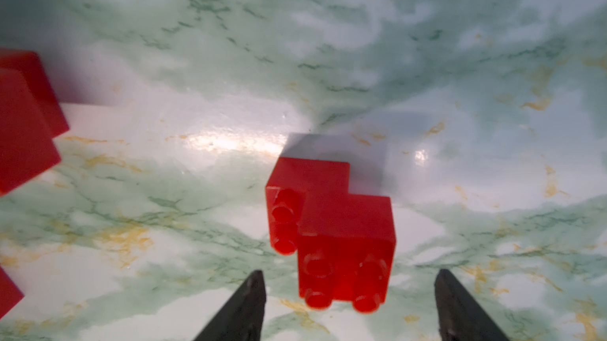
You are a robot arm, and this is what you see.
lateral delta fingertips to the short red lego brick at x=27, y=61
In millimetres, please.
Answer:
left 112
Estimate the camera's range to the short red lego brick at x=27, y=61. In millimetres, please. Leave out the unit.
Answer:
94
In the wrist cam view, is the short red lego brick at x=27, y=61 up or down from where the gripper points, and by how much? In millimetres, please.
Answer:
up 68
